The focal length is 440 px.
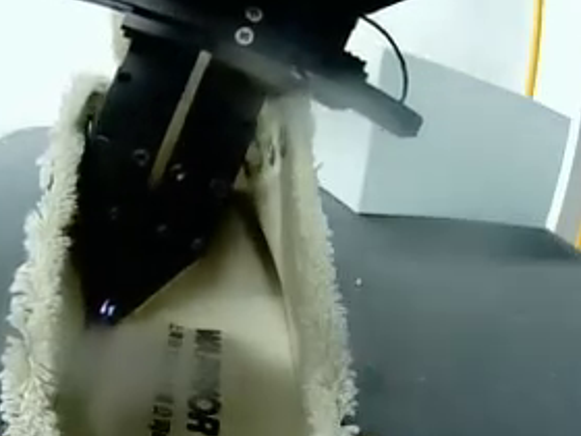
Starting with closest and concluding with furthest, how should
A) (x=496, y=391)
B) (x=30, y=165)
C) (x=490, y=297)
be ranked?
(x=496, y=391) → (x=490, y=297) → (x=30, y=165)

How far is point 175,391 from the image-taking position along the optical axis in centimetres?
10.8

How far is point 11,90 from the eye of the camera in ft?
3.897

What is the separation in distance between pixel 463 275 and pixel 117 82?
10.28 inches

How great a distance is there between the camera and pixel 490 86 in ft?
1.244

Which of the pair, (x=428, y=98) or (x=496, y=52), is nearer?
(x=428, y=98)

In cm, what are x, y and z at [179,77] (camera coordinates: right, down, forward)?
(-2.9, -4.0, 11.7)

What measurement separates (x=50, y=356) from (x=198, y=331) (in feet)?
0.193

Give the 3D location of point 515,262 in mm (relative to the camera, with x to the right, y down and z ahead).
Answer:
(199, 30, 346)

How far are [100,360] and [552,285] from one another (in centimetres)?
34.4

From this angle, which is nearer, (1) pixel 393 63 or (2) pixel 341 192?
(1) pixel 393 63

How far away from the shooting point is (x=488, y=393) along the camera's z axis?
17.3cm

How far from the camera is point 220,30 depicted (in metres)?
0.111

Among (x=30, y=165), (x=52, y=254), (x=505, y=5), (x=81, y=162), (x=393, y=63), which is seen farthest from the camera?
(x=505, y=5)

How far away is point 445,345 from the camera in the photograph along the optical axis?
0.204 m

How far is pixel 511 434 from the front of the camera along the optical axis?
0.149 m

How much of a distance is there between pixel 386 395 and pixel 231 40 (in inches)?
5.41

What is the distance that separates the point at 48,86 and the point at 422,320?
138.7cm

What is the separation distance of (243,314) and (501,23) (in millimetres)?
1581

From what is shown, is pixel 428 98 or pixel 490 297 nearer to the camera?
pixel 490 297

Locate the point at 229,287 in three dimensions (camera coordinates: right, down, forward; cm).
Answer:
(-2.0, 2.3, 14.1)

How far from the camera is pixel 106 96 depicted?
113 millimetres

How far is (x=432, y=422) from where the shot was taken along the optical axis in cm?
15.0
